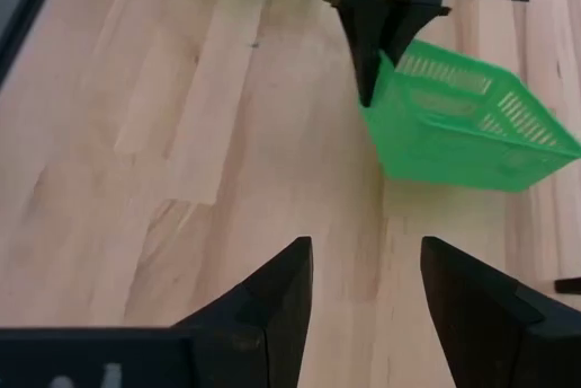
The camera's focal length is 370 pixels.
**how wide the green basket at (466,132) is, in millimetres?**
Around 144 millimetres, I'd say.

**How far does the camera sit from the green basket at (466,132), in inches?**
About 8.7 inches.

